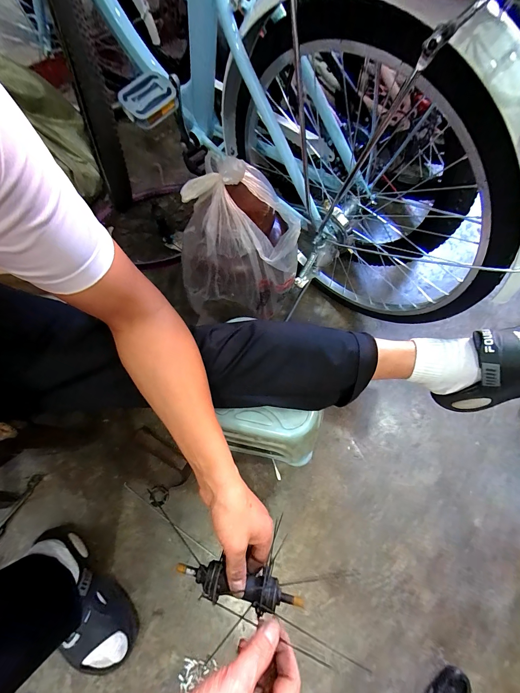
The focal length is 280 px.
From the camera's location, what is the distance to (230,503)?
1.099 feet

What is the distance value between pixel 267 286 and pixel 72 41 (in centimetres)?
55.2

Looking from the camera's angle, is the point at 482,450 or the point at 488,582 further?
the point at 482,450

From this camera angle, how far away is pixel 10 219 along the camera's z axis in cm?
20.1

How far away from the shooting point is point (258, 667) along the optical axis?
0.254 meters

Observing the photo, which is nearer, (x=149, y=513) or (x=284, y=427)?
(x=284, y=427)

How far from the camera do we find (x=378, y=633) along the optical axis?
55.5 centimetres

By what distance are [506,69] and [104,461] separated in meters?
0.886

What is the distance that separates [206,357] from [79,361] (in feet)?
0.570

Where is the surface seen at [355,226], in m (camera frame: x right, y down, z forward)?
(0.198, -0.249, 0.587)

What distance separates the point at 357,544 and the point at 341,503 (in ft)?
0.270

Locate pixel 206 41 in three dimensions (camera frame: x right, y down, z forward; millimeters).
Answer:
(-92, -522, 485)

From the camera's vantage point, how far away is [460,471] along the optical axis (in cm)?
66.6

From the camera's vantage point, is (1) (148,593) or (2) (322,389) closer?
(2) (322,389)

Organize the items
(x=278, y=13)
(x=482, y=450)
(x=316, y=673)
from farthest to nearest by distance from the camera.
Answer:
(x=482, y=450), (x=316, y=673), (x=278, y=13)

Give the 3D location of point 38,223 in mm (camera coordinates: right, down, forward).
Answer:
(-167, -93, 213)

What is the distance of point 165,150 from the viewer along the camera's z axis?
103.3 centimetres

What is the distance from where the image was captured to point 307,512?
0.629 meters

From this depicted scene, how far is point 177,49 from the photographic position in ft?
3.486

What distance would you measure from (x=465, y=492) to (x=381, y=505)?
0.197 m

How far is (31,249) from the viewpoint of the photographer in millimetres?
226

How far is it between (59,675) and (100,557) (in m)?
0.193

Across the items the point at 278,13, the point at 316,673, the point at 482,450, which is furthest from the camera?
the point at 482,450
